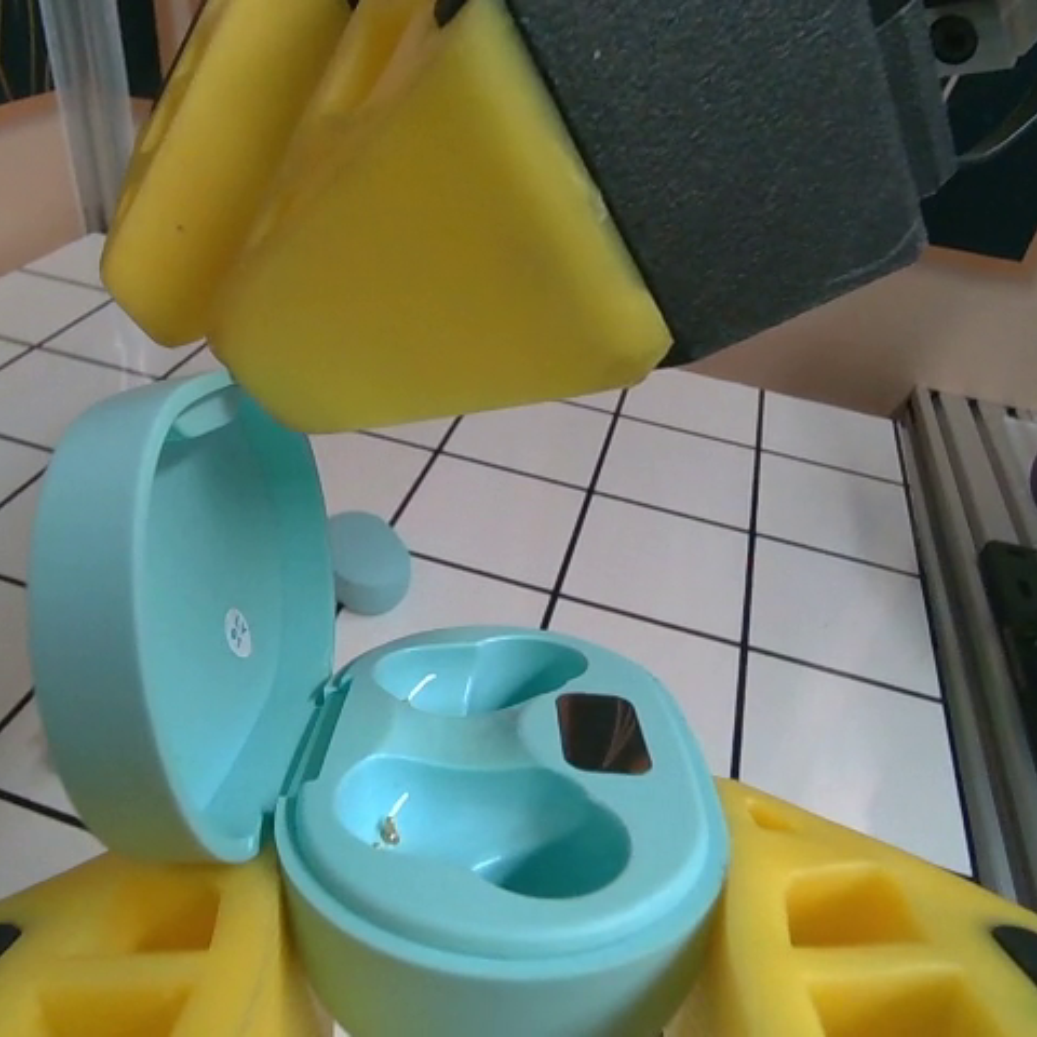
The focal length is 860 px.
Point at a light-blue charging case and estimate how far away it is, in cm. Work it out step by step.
Location: (420, 934)
Edges: (36, 526), (690, 986)
Span in pixels = √((690 − 36)² + (986 − 526)²) = 800 px
Real span ≈ 5.9 cm
Distance from the camera = focal length × real span / span in pixels = 860 × 5.9 / 800 = 6.3 cm
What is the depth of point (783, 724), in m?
0.399
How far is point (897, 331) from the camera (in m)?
0.674
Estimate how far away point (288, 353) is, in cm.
7.9
